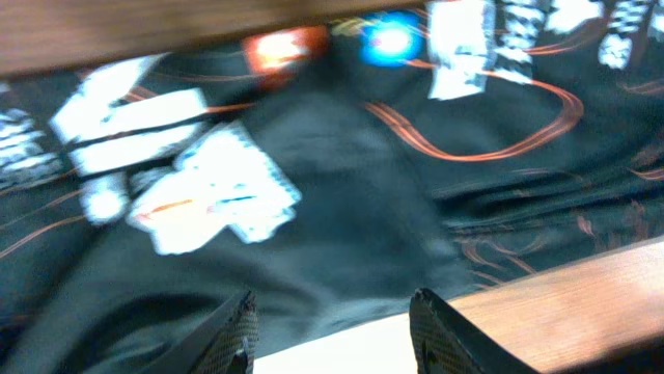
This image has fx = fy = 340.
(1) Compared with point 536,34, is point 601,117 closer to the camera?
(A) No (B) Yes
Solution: A
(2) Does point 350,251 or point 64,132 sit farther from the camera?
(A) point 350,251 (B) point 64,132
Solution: A
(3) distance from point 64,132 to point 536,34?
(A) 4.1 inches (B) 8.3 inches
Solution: B
